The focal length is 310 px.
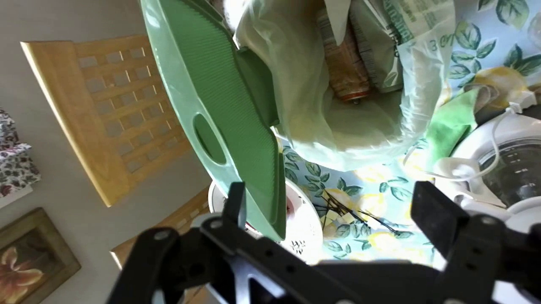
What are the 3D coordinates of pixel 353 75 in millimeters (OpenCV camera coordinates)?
(132, -129, 509)

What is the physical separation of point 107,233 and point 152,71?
83.8 centimetres

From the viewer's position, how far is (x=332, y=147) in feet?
1.401

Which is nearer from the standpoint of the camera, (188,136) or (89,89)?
(188,136)

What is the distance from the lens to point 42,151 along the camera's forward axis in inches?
44.81

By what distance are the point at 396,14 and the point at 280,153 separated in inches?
8.80

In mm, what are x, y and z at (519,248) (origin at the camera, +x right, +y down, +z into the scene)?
(87, 33, 110)

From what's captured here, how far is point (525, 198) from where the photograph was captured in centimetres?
41.7

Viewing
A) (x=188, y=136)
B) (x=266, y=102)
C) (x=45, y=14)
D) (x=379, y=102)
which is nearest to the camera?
(x=188, y=136)

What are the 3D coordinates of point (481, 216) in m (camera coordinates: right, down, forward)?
(0.079, 0.024, 0.117)

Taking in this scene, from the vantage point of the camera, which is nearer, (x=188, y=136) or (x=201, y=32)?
(x=188, y=136)

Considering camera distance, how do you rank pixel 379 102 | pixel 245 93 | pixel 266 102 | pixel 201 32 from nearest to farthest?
pixel 201 32 < pixel 245 93 < pixel 266 102 < pixel 379 102

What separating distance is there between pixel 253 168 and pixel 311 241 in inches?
18.77

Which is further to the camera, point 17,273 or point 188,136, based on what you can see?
point 17,273

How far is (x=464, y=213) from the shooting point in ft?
0.411

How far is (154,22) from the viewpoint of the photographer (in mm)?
230

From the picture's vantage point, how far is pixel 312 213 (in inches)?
28.99

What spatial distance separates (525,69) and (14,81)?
1.414 metres

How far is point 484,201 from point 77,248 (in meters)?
1.390

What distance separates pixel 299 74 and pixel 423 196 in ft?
1.055

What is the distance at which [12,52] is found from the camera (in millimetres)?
1068

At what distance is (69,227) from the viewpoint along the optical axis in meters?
1.218

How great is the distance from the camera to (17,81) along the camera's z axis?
107.5cm
